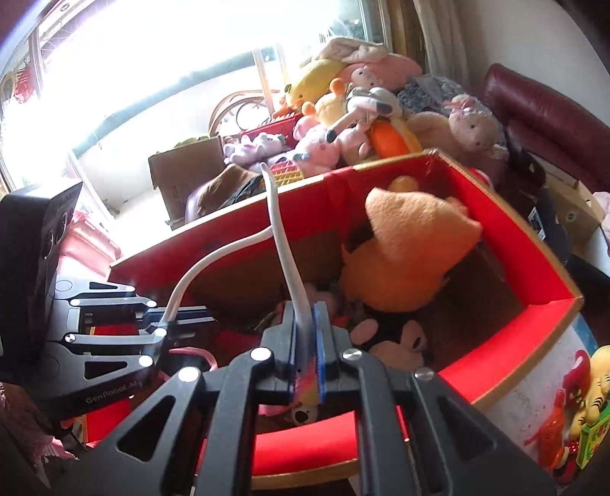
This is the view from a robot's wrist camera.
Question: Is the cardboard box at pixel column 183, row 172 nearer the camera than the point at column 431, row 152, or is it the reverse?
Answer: The point at column 431, row 152

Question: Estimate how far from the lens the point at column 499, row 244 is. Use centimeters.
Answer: 19.0 cm

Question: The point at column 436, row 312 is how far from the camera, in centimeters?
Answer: 33.5 cm

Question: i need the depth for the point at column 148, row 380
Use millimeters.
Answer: 89 mm

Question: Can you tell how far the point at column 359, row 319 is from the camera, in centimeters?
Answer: 33.7 cm

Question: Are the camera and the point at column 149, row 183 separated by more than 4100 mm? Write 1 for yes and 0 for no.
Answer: 0

